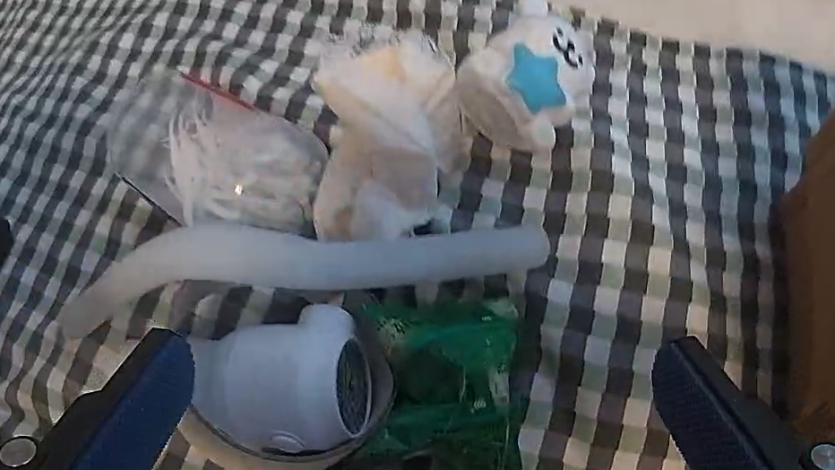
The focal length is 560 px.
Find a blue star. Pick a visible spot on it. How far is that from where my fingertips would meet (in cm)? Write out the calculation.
Where the fingertips would meet: at (430, 330), depth ≈ 12.9 cm
Blue star: at (533, 82), depth ≈ 21.7 cm
Ahead = object depth - fingertip depth = 21.7 - 12.9 = 8.8 cm
Right of the fingertips ≈ 4.2 cm
Down from the fingertips ≈ -7.5 cm
Total distance = sqrt(ahead^2 + right^2 + down^2) = sqrt(8.8^2 + 4.2^2 + (-7.5)^2) = 12.3 cm
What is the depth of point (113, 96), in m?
0.289
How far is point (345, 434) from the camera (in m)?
0.158
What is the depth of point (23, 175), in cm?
26.3
